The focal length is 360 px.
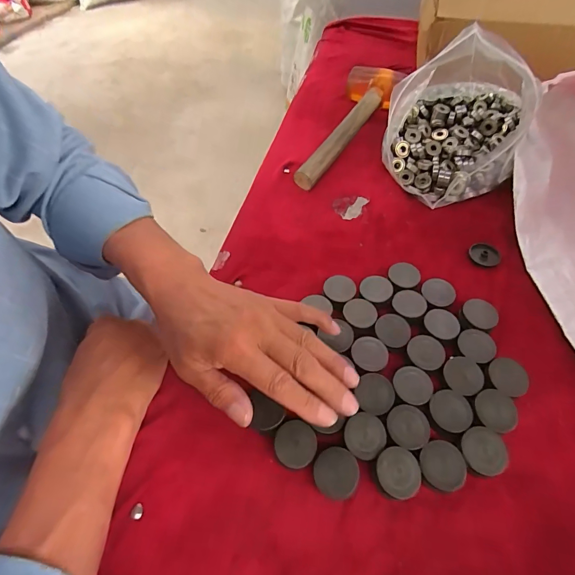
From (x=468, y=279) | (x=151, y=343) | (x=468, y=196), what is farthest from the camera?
(x=468, y=196)

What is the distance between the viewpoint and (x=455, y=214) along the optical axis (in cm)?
42.6

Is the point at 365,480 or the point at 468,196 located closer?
the point at 365,480

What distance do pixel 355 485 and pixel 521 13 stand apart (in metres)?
0.810

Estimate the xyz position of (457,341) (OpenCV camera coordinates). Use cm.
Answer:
(15.6, 4.8, 32.1)

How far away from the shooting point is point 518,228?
0.387m

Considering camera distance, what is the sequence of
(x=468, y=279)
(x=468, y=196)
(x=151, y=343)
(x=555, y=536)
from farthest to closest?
1. (x=468, y=196)
2. (x=468, y=279)
3. (x=151, y=343)
4. (x=555, y=536)

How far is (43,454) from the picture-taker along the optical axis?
25.2cm

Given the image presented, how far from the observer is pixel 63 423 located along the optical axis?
0.861ft

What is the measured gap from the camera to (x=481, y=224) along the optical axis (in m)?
0.410

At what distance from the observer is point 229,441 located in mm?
299

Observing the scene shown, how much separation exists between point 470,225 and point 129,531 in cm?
43.4

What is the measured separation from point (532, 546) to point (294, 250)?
0.316 meters

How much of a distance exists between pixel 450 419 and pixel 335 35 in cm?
80.8

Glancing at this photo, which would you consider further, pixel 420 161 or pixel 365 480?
pixel 420 161

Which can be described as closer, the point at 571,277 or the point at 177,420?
the point at 177,420

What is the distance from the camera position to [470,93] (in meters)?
0.465

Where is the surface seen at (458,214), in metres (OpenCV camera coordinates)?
(0.212, -0.091, 0.426)

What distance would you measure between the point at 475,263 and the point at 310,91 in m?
0.451

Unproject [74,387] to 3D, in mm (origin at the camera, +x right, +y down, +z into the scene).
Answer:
(-157, 73, 284)

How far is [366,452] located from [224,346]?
0.436ft

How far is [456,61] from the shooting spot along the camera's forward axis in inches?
16.11

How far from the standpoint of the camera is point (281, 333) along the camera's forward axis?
280 millimetres
